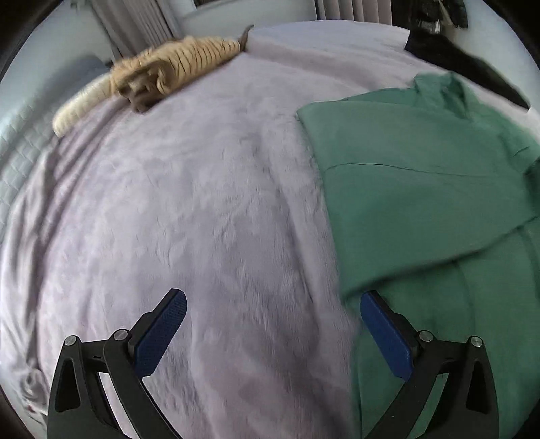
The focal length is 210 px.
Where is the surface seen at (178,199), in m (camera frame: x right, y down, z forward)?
(-0.102, -0.031, 0.220)

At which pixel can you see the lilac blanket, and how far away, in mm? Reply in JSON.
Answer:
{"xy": [203, 203], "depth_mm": 208}

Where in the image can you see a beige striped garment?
[169, 64]

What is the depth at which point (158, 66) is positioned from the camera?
364 mm

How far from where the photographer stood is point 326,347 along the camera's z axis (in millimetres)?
121

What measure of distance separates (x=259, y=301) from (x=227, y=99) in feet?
1.13

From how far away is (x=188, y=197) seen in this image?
0.714 ft

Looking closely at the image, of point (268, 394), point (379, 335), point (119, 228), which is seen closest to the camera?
point (379, 335)

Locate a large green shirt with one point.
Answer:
[422, 189]

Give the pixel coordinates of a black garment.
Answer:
(456, 61)

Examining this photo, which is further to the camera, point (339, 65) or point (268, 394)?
point (339, 65)

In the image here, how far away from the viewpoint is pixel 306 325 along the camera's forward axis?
132 mm

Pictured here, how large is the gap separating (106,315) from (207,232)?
0.521 feet

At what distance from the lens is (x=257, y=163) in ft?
0.72

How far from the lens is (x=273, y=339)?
13.2 cm

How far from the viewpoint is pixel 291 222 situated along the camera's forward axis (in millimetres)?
176

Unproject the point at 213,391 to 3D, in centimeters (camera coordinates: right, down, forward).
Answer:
(-4.2, 12.4, 11.8)

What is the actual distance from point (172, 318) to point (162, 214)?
155 millimetres

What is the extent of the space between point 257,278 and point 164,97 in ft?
1.87

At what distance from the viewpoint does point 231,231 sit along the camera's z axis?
7.24 inches

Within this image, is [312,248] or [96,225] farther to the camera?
[96,225]
